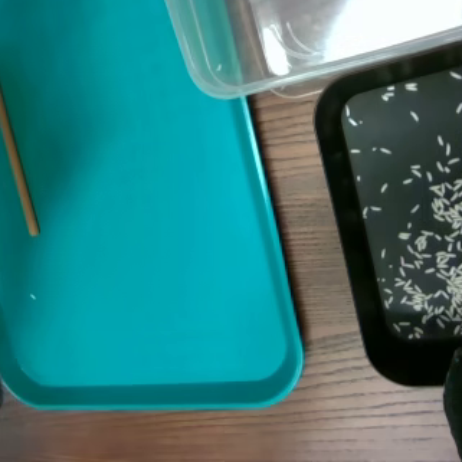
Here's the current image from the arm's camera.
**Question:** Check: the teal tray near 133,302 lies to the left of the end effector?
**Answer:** yes

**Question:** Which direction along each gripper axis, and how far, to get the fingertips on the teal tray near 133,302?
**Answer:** 7.4 centimeters to the left, 16.5 centimeters down, 24.3 centimeters forward

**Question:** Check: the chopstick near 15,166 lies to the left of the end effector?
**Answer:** yes

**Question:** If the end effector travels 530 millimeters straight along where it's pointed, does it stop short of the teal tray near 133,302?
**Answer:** no

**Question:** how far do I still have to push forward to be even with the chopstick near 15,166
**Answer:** about 30.3 centimeters

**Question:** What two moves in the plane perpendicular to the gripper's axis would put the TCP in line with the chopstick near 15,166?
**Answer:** 17.8 centimeters to the left, 6.8 centimeters down

